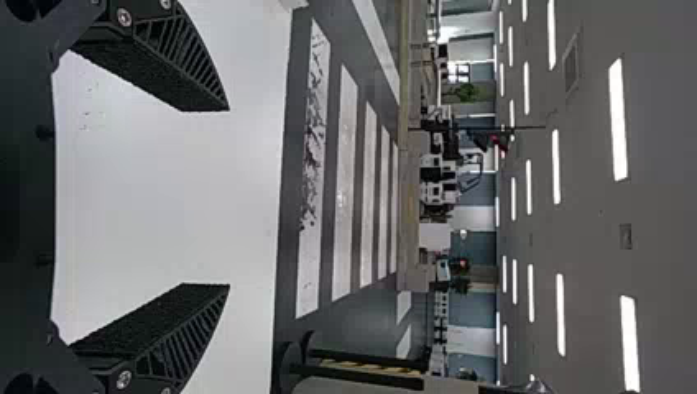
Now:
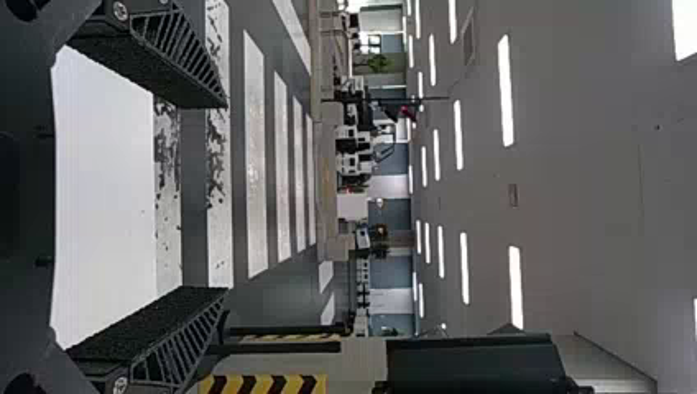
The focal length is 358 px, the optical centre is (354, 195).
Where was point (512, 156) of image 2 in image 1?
[624, 192]
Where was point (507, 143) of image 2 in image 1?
[618, 177]
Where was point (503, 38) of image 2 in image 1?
[615, 62]
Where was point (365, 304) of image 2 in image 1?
[442, 341]
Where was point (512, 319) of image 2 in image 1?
[625, 384]
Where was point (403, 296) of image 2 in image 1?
[484, 337]
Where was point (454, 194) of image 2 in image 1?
[550, 230]
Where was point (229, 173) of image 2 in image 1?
[321, 197]
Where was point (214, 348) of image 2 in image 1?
[295, 367]
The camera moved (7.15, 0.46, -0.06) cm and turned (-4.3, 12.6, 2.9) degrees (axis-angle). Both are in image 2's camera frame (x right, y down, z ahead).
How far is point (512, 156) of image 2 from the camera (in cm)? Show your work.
In image 1: (624, 192)
Lens distortion: small
Corrected for the turn = (624, 192) rotated by (4.3, -12.6, -2.9) degrees = (516, 157)
Parallax in x = 516 - 512 = 4 px, too small to triangulate
Depth by eye: about 407.1 cm
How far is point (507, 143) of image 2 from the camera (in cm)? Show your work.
In image 1: (618, 177)
Lens distortion: small
Corrected for the turn = (618, 177) rotated by (4.3, -12.6, -2.9) degrees = (512, 144)
Parallax in x = 512 - 507 = 5 px, too small to triangulate
Depth by eye: about 410.9 cm
